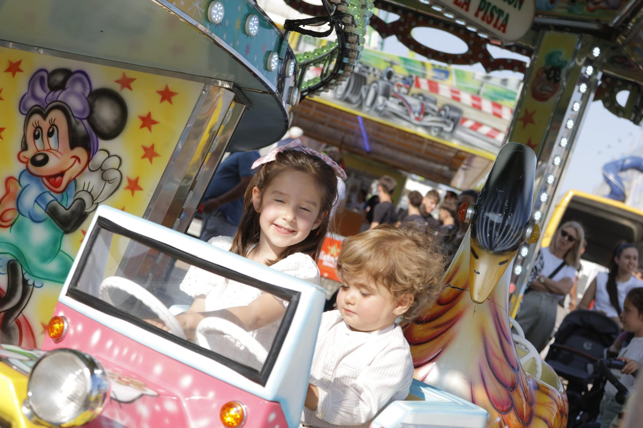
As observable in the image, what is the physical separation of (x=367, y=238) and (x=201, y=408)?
0.71m

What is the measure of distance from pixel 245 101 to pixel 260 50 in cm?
37

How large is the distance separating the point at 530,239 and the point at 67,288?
1386 mm

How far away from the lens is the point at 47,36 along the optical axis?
6.08 ft

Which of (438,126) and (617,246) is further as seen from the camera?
(438,126)

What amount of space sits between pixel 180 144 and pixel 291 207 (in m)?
0.47

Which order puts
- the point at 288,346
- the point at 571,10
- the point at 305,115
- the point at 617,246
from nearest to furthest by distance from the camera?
the point at 288,346 < the point at 571,10 < the point at 617,246 < the point at 305,115

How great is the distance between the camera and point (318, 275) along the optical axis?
5.68 ft

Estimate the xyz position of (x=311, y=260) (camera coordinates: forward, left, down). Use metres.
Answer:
(1.76, 0.03, 0.14)

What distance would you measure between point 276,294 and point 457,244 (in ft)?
9.42

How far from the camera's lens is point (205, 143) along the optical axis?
197 cm

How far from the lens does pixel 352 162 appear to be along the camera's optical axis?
39.4ft

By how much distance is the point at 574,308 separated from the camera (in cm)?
546

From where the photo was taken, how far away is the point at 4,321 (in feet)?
6.22

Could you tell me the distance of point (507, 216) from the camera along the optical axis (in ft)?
5.97

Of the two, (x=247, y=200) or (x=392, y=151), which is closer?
(x=247, y=200)

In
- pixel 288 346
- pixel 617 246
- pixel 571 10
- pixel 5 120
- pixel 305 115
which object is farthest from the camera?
pixel 305 115

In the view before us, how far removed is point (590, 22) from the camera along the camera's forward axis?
3.67 m

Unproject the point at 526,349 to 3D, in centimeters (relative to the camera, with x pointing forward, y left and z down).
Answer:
(229, -80, 53)

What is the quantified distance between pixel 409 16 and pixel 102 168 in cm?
305

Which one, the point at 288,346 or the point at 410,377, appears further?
the point at 410,377

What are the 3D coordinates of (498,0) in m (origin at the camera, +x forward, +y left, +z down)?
(3.42, -1.04, -1.25)

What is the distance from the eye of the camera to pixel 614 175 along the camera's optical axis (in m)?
8.63
